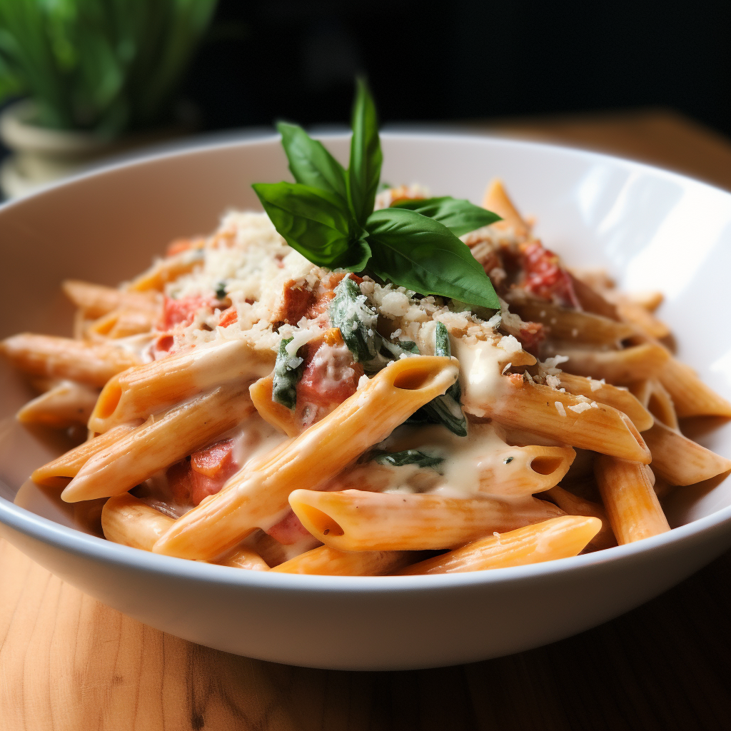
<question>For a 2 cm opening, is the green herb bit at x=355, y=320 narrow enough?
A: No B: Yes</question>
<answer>B: Yes</answer>
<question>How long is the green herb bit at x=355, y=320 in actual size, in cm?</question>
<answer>1.6 cm</answer>
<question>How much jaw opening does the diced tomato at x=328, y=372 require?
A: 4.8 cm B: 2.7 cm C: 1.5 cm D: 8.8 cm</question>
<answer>C: 1.5 cm</answer>
